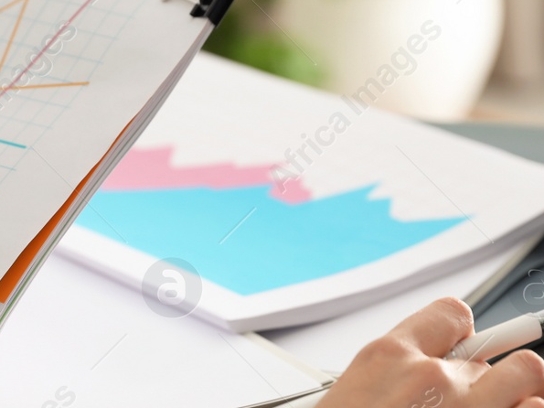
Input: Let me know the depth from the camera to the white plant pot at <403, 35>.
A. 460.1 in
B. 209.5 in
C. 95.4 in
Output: C
